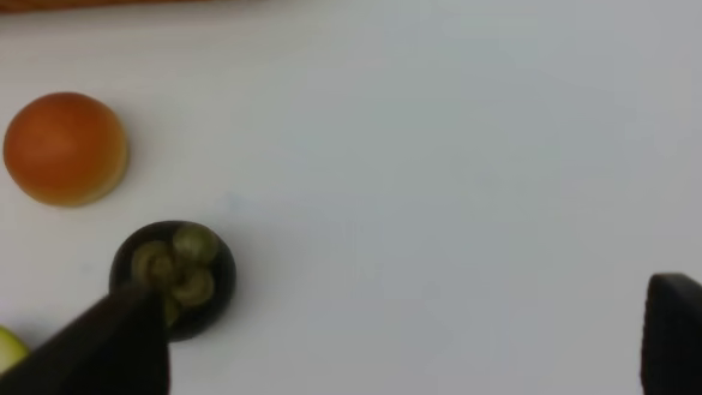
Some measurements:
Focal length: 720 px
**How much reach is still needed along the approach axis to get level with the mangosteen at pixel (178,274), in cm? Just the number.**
20.6

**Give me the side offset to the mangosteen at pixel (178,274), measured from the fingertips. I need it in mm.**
left: 105

